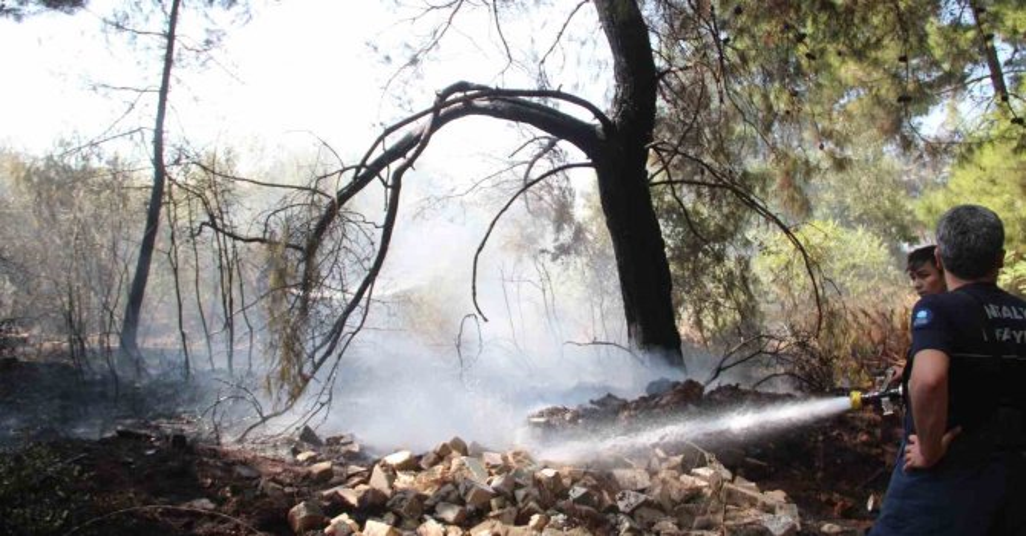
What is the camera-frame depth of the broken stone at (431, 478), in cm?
404.7
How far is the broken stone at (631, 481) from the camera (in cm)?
398.6
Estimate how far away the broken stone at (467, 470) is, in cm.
403.9
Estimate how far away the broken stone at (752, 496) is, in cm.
383.2
